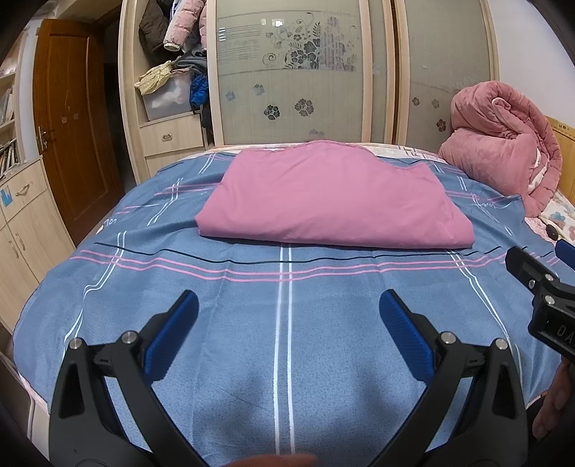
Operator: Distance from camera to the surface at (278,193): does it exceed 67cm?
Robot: no
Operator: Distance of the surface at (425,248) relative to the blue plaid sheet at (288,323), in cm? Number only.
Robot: 28.3
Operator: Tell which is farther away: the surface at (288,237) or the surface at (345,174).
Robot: surface at (345,174)
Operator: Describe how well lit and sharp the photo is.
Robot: Brightly lit and mostly sharp
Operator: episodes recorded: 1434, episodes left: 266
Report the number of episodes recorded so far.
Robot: 1434 episodes
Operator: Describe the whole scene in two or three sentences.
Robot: A bedroom is seen from a gripper's camera, with a blue sheet with white and pink stripes spread over the bed and a smooth pink cover lying on it. Behind the bed is a wardrobe with floral-patterned panels and shelves holding clothes and a plastic bin. A brown wooden door stands on the left, and a bunched pink quilted item sits on the right.
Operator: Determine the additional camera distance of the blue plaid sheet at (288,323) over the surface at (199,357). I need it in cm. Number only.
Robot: 4.5
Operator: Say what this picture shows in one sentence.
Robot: A robot gripper's black jaws reach over a bed with a blue striped sheet and a pink cover folded near the far end.
